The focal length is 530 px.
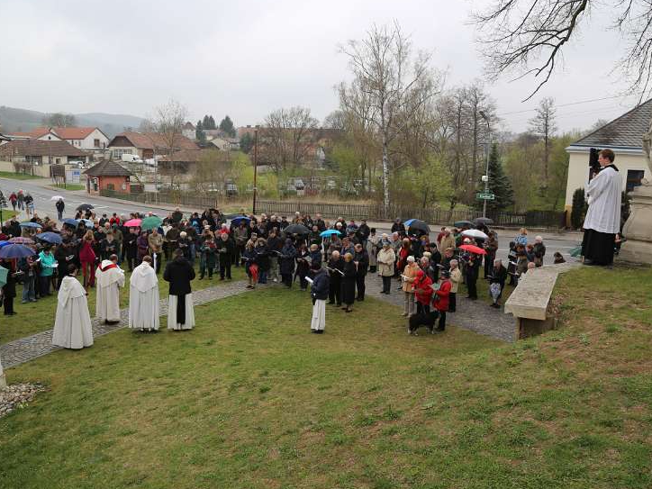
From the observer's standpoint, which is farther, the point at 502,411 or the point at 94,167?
the point at 94,167

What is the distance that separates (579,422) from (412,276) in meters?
7.31

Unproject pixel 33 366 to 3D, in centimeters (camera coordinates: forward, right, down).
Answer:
(1045, -578, 240)

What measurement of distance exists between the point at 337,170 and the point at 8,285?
44.3 m

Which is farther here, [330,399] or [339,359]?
[339,359]

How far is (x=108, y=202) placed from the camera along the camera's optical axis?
53.2m

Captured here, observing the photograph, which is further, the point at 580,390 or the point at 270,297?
the point at 270,297

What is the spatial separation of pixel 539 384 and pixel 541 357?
74 cm

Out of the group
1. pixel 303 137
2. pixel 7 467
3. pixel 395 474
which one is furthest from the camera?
pixel 303 137

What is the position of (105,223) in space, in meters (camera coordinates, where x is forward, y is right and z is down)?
(20.41, -8.53, -0.81)

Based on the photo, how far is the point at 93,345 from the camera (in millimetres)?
11546

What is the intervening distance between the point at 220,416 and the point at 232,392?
87 cm

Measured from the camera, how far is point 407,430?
5.96 m

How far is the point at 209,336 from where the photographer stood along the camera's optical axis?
1200 cm

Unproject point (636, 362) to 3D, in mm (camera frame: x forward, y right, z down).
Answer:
(6203, 3677, 1397)

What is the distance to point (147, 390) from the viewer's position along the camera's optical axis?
9055 millimetres

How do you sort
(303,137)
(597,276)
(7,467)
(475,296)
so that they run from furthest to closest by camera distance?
(303,137)
(475,296)
(597,276)
(7,467)

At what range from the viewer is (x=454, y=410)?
6.13m

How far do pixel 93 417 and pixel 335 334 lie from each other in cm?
563

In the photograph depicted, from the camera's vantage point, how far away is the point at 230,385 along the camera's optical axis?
29.1ft

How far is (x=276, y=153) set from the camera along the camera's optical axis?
6654 cm

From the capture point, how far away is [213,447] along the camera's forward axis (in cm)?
680

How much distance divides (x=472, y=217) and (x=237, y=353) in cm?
2861
